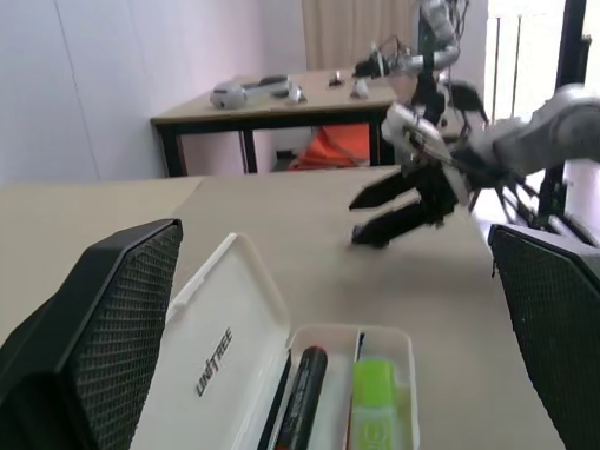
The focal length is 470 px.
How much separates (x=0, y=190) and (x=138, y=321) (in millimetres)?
898

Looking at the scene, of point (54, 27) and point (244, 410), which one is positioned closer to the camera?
point (244, 410)

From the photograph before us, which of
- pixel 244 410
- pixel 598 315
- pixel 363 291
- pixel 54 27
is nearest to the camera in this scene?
pixel 598 315

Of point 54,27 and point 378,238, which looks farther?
point 54,27

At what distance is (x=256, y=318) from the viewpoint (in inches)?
13.00

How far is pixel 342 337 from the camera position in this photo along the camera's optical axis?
348mm

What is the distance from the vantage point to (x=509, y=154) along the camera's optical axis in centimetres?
43.1

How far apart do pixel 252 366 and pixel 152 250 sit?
0.776 feet

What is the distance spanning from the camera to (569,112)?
1.270 ft

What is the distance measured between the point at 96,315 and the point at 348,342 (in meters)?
0.298

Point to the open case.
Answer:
[237, 358]

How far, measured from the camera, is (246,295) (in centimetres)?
32.7

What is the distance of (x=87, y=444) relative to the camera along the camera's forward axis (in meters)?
0.064

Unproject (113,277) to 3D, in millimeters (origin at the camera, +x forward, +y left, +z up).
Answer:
(70, 28, -8)

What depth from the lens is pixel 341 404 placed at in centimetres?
29.7

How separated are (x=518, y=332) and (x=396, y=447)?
0.590 feet

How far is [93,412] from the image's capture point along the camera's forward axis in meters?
0.063

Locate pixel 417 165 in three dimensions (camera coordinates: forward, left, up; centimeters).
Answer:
(45.7, -11.6, 5.9)
